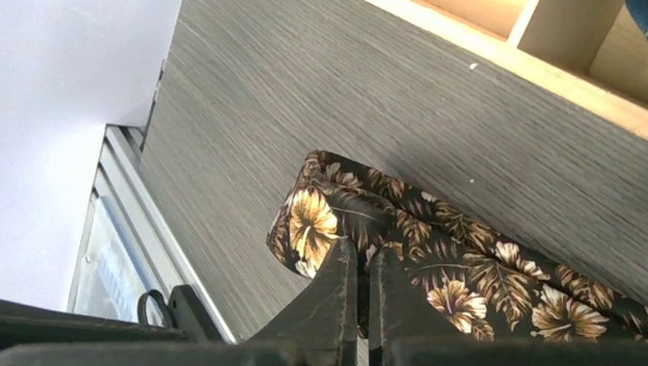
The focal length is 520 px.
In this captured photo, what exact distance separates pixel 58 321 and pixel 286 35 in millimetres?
195

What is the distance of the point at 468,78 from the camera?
0.203 m

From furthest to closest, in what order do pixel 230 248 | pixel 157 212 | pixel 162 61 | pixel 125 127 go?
1. pixel 125 127
2. pixel 162 61
3. pixel 157 212
4. pixel 230 248

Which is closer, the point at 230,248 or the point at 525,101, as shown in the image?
the point at 525,101

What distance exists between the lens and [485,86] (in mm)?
197

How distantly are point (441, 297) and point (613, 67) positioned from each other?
9.3 cm

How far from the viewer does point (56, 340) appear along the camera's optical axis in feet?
0.515

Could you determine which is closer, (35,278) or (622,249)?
(622,249)

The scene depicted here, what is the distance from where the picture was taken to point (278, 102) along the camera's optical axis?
1.000 feet

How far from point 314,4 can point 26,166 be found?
355 mm

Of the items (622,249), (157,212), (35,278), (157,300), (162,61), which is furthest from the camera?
(35,278)

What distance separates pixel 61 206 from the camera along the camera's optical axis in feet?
1.785

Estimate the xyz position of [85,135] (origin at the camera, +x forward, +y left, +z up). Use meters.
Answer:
(0.512, 0.222, 0.044)

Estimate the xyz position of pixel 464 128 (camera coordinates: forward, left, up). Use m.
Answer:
(0.204, -0.056, 0.022)

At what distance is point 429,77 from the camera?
0.218m

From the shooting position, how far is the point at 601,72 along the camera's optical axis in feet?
0.516

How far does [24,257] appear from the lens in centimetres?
55.6

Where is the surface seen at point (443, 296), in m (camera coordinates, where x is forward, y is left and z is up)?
(0.173, -0.041, -0.039)

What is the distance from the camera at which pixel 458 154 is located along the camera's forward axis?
0.206 m

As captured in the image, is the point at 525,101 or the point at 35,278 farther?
the point at 35,278

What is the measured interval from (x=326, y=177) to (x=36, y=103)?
398mm

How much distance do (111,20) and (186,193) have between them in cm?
17.3

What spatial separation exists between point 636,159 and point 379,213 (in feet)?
0.275
